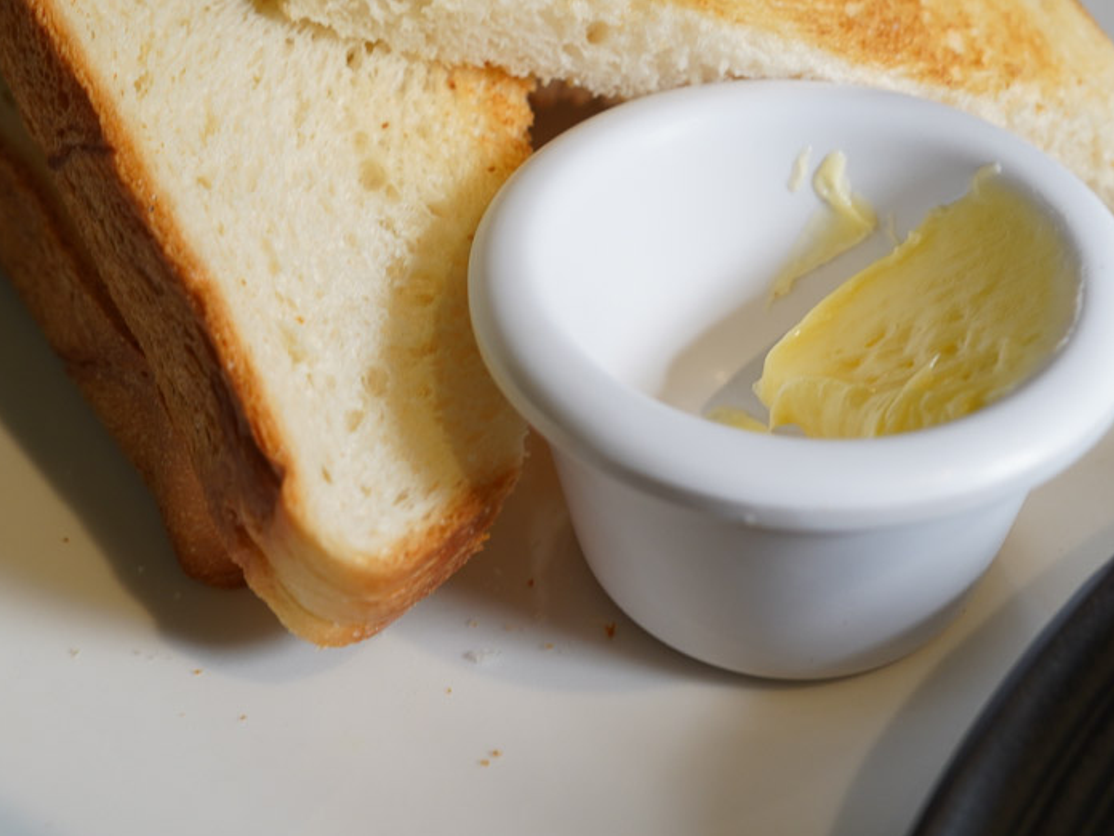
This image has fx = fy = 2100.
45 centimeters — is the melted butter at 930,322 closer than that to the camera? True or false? true
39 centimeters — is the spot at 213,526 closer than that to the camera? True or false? true
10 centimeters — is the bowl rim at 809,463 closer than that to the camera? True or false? false
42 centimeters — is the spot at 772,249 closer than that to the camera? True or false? true
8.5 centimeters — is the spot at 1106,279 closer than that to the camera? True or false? false
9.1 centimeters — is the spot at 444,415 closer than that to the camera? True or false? false
